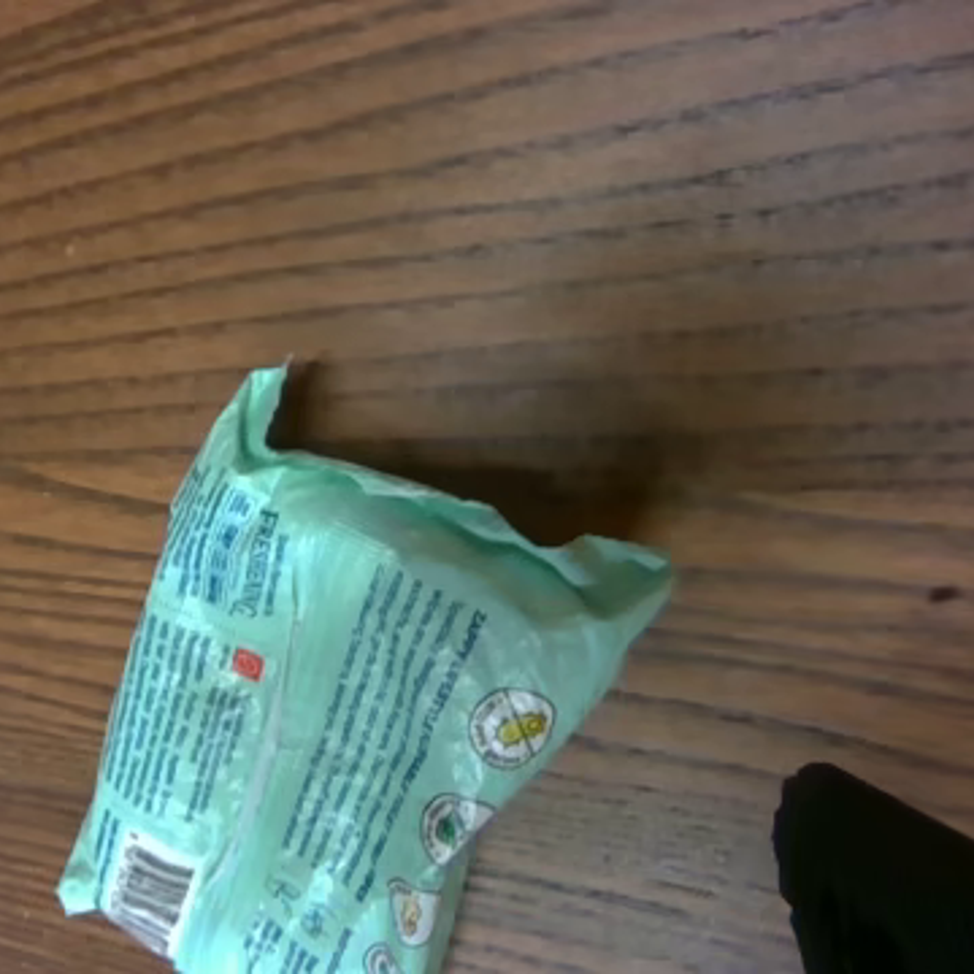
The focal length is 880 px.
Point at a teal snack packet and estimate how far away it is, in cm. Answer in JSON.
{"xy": [377, 653], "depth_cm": 12.3}
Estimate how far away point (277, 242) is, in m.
0.16
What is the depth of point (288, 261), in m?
0.16
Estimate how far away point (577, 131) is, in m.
0.14
